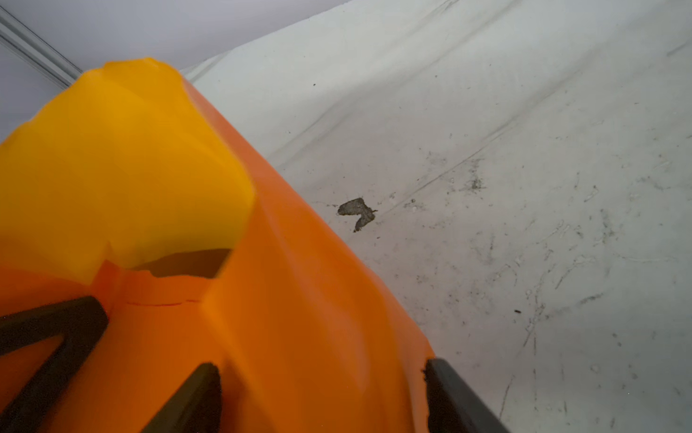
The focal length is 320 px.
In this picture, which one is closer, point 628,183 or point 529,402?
point 529,402

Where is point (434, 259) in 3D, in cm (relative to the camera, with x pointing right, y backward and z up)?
(5.9, -22.3, -2.6)

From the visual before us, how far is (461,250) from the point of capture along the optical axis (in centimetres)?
21.9

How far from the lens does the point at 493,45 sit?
0.27m

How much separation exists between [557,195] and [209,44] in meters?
0.48

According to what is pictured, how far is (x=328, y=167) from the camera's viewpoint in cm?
28.9

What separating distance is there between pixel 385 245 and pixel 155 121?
17.7 centimetres

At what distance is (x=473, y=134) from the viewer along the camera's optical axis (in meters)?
0.25

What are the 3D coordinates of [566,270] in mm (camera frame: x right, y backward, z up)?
(124, -195, -28)

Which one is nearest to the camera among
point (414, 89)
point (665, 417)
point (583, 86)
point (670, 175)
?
point (665, 417)

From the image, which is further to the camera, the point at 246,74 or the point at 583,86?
the point at 246,74

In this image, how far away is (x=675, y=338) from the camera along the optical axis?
0.17m

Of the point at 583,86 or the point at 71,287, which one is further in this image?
the point at 583,86

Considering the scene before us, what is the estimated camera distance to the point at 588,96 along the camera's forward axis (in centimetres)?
22.9

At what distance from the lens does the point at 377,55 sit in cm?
32.2

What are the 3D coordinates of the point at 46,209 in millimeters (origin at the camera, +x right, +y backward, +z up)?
(-107, -105, 2)

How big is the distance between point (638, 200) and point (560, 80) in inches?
3.77

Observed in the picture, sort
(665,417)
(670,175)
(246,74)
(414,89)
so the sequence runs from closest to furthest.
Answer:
(665,417) < (670,175) < (414,89) < (246,74)

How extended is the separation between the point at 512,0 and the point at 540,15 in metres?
0.03

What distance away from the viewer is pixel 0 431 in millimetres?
99

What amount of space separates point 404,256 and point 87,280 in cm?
18.2

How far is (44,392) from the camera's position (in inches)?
4.22

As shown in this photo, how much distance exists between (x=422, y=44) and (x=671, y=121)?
0.19 meters
